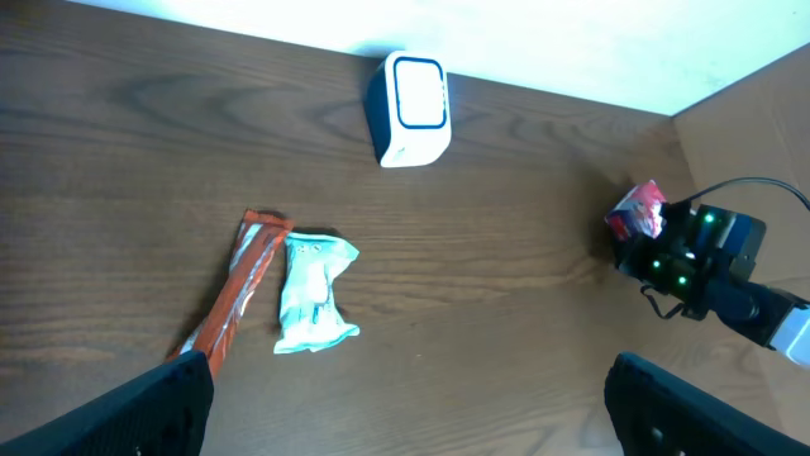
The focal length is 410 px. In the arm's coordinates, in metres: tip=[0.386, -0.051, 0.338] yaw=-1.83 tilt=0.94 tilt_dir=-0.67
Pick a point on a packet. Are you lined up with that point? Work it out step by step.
Packet: at (322, 253)
Going straight down, the gripper lands at: (224, 385)
Offset right in the image ≈ 0.069 m
Offset up in the image ≈ 0.127 m
Image right, in the arm's axes = (cos(yaw), sin(yaw)) = (cos(-1.83), sin(-1.83)) = (-0.256, -0.967)
Image up, in the arm's axes = (-sin(yaw), cos(yaw)) = (0.967, -0.256)
Move = offset right × image right + offset up × image up = 0.069 × (-0.256, -0.967) + 0.127 × (0.967, -0.256) = (0.105, -0.099) m
New position = tip + move = (0.386, -0.051) + (0.105, -0.099) = (0.491, -0.150) m
Distance to move = √(0.105² + (-0.099)²) = 0.144 m
Lined up (within 0.02 m)? 0.144 ≥ 0.02, so no
